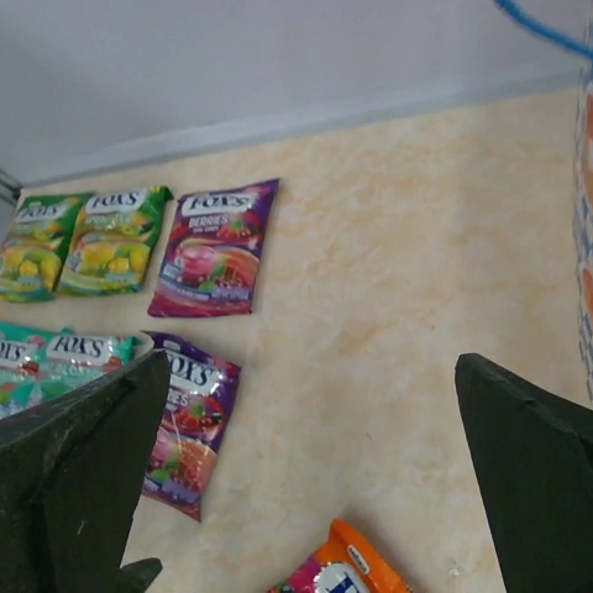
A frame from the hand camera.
Scanning the photo from top to bottom, do you reach the orange-red pouch located at column 345, row 567 after the purple pouch located at column 214, row 250? Yes
Suppose the orange-red pouch located at column 345, row 567 and the purple pouch located at column 214, row 250 trade spots. Would the orange-red pouch located at column 345, row 567 then be the one farther left in the image? Yes
If you scanned the image starting at its left edge, which would you reach last, the purple pouch located at column 214, row 250 or the orange-red pouch located at column 345, row 567? The orange-red pouch
